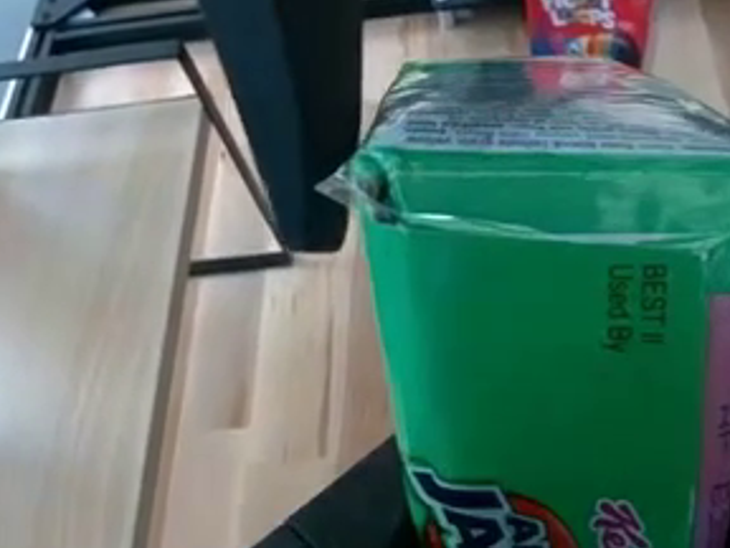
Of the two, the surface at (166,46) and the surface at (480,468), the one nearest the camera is the surface at (480,468).
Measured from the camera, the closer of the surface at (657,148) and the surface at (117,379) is the surface at (657,148).
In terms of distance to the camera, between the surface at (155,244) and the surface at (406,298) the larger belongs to the surface at (155,244).
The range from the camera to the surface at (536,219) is 6.7 cm.
